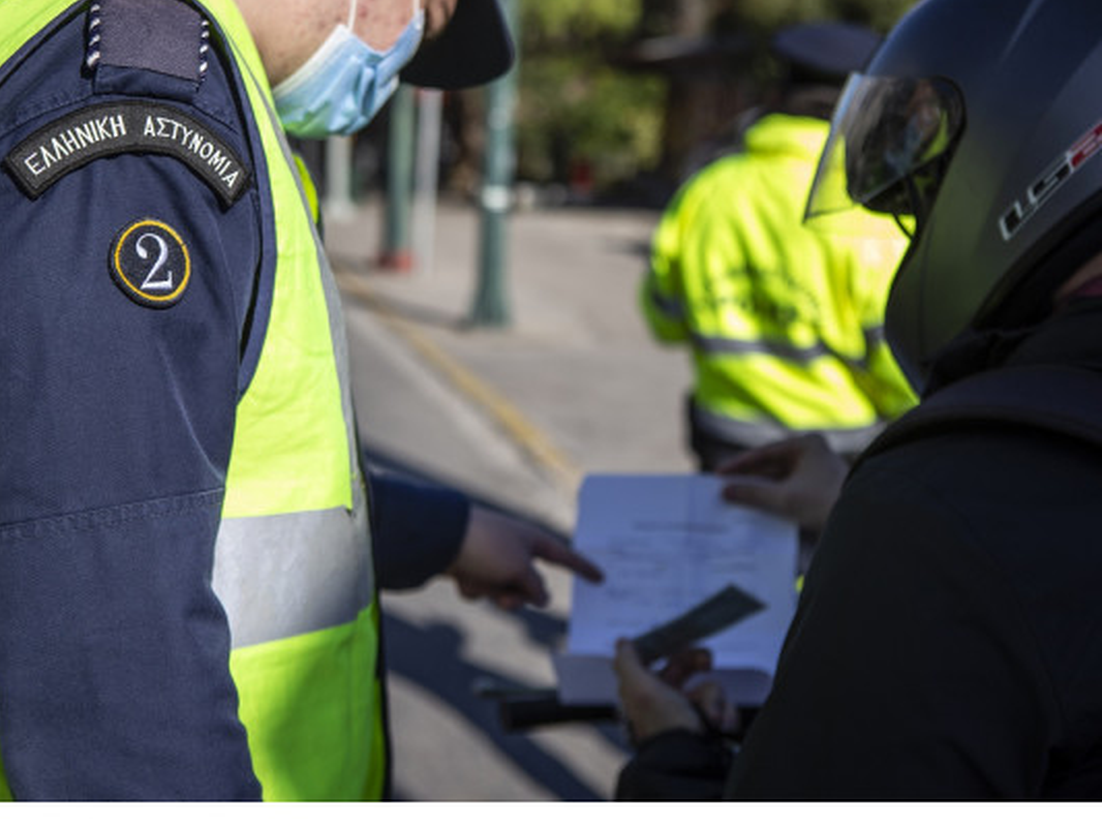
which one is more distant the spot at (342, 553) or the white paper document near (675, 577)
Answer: white paper document near (675, 577)
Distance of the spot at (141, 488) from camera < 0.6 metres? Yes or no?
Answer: No
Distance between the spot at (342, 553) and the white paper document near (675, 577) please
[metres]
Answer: 0.39
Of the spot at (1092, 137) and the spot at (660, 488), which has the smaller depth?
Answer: spot at (1092, 137)
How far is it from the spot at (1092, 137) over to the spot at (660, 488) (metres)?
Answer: 0.53
